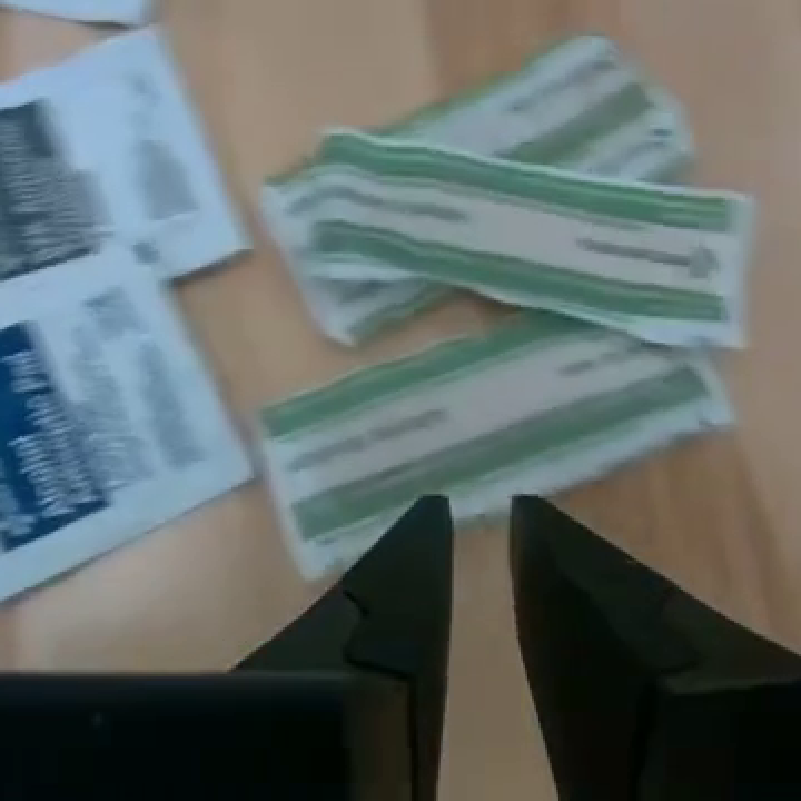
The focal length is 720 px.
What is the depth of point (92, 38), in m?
0.144
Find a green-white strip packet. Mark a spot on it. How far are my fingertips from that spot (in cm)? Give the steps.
Where the fingertips would meet: pixel (485, 533), depth ≈ 11.0 cm
Green-white strip packet: pixel (510, 412), depth ≈ 13.2 cm
Forward = object depth - fingertip depth = 13.2 - 11.0 = 2.2 cm
Right of the fingertips ≈ 0.7 cm
Down from the fingertips ≈ -1.8 cm
Total distance = √(forward² + right² + down²) = √(2.2² + 0.7² + (-1.8)²) = 2.9 cm
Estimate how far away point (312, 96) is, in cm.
14.6
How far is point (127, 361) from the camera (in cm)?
12.8
